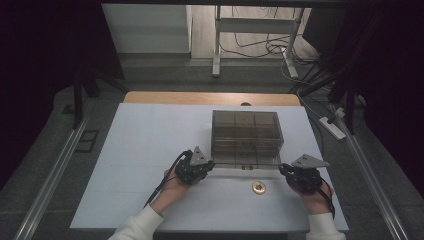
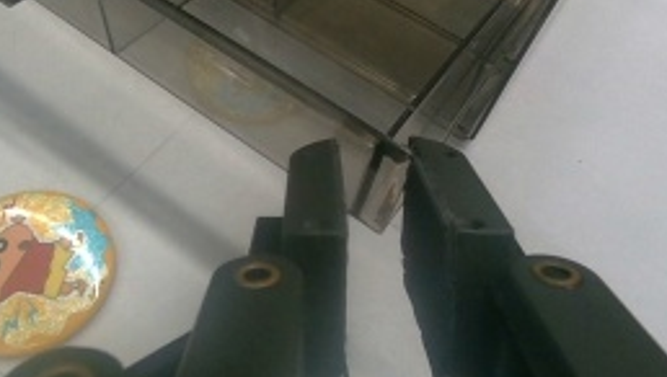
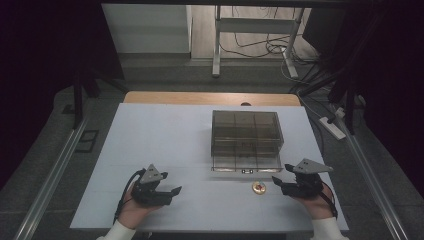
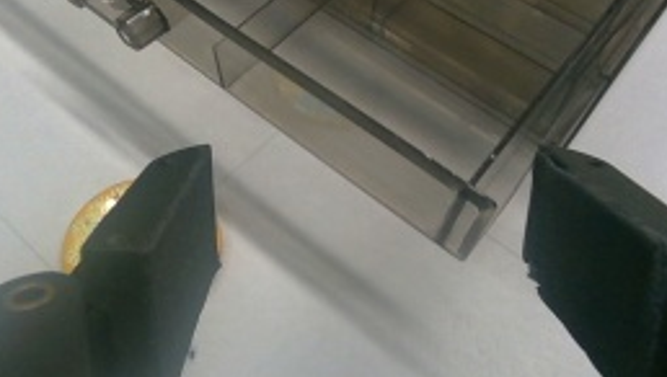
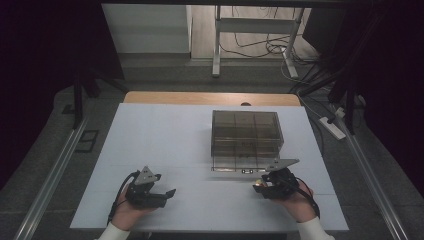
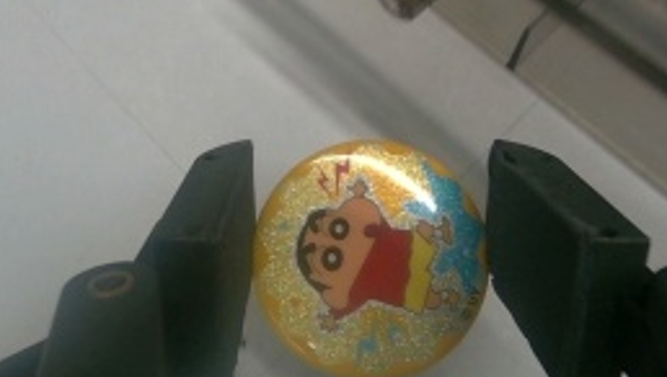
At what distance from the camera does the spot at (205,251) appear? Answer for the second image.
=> Close to 158 millimetres.
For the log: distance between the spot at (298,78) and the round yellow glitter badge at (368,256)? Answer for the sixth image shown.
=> That's roughly 78 millimetres.
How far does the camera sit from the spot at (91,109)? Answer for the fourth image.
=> 188 millimetres, roughly.
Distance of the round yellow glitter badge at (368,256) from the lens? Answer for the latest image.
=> About 87 millimetres from the camera.
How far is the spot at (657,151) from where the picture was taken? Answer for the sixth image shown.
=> 143 millimetres, roughly.
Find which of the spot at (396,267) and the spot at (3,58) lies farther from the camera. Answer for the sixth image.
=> Looks like the spot at (3,58).
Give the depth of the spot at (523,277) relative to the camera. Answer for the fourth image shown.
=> I'd estimate 169 millimetres.
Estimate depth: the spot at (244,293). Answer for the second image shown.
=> Roughly 68 millimetres.
